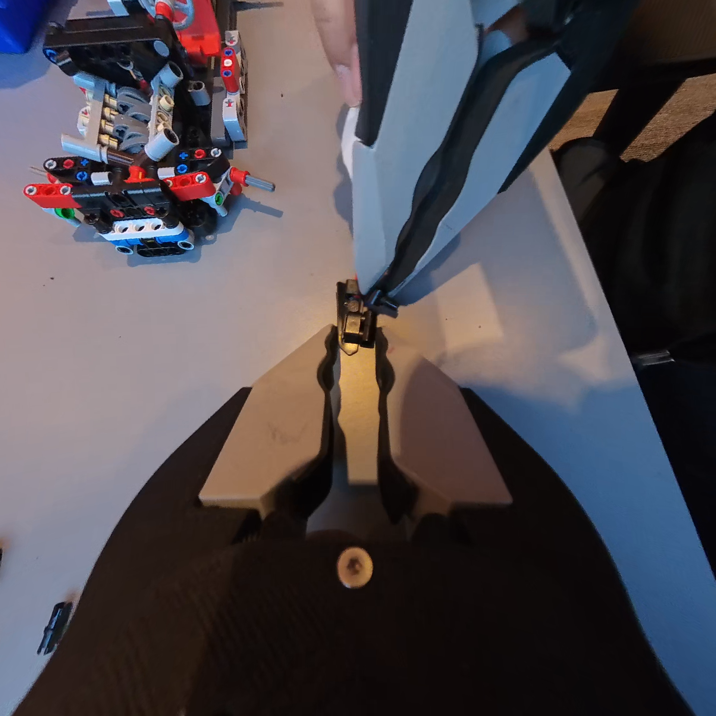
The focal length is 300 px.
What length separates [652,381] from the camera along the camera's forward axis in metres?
0.18

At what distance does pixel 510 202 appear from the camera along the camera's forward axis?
174 mm

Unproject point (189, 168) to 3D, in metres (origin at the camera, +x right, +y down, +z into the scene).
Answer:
(-0.082, -0.093, 0.147)

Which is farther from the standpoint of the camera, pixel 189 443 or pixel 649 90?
pixel 649 90

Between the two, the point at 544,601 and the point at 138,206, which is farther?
the point at 138,206

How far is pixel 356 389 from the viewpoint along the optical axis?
14.9 centimetres

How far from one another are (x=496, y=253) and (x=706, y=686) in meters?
0.20

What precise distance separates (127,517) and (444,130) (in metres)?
0.14

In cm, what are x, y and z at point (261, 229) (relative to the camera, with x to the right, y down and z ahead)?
(-5.5, -7.3, 17.0)

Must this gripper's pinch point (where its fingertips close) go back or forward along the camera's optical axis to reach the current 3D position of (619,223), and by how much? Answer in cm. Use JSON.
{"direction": "forward", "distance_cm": 6.8}

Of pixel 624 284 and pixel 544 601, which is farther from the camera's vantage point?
pixel 624 284

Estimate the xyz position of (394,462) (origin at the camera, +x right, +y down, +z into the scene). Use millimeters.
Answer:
(9, 25, 72)

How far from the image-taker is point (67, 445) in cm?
14.2

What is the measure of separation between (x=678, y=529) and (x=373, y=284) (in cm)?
17.5

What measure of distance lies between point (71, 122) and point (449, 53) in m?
0.24

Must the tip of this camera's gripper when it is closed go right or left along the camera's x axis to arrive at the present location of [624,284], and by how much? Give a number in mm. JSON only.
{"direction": "right", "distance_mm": 175}

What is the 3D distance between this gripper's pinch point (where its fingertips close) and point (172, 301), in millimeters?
100

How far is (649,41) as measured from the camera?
0.23 metres

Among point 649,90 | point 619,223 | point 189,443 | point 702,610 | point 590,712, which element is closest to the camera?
point 590,712

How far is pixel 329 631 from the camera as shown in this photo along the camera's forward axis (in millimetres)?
43

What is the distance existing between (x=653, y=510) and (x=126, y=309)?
273 millimetres

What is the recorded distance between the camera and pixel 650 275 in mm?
183

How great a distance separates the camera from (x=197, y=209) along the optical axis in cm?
15.8

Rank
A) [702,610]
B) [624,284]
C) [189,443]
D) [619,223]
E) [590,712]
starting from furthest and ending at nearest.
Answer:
[619,223], [624,284], [702,610], [189,443], [590,712]

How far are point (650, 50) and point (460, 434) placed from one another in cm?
36.2

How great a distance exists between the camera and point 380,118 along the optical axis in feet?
0.30

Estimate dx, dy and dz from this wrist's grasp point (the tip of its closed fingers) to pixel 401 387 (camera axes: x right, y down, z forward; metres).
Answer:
(0.014, 0.024, -0.057)
